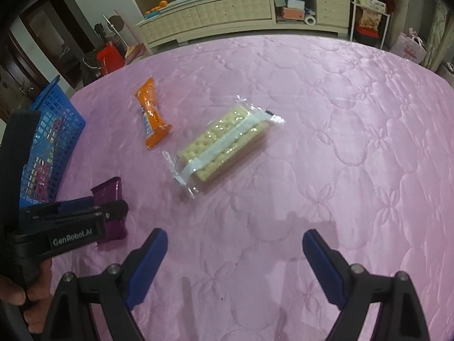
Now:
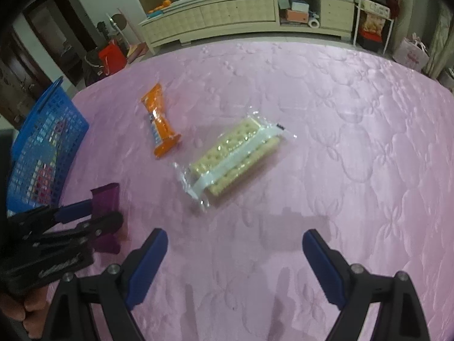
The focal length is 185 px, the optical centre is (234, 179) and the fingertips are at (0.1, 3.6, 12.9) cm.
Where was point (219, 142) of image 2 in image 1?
[208, 129]
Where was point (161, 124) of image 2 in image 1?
[152, 116]
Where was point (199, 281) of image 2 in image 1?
[187, 270]
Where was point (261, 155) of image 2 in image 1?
[249, 140]
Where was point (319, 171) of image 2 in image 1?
[310, 155]
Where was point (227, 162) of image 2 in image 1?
[214, 148]
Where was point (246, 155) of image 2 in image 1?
[233, 139]
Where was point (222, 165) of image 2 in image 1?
[210, 150]
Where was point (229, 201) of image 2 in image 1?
[217, 186]
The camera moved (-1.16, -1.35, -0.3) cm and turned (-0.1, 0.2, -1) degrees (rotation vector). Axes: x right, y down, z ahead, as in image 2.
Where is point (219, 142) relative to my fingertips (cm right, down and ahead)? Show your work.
Match in image 1: (208, 129)
Lens distortion: too large to triangulate
Depth ≈ 18.5 cm
Right of the camera = (x - centre x) · depth / focal length = (219 - 234) · 18.5 / 185 = -1.5 cm
Down from the camera = (y - centre y) · depth / focal length = (142 - 179) · 18.5 / 185 = -3.7 cm
From the fingertips = (right, down, depth) - fingertips = (-1.5, -3.7, 18.5) - (0.1, 3.6, 12.9) = (-1.6, -7.3, 5.6) cm
Is that point where the fingertips would close? no
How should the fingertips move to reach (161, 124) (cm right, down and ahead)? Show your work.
Match in image 1: (152, 116)
Lens distortion: too large to triangulate
Depth ≈ 19.8 cm
Right of the camera ≈ -8.6 cm
Down from the camera ≈ -6.4 cm
From the fingertips = (right, down, depth) - fingertips = (-8.6, -6.4, 19.8) - (0.1, 3.6, 12.9) = (-8.7, -10.0, 6.9) cm
Is that point where the fingertips would close? no
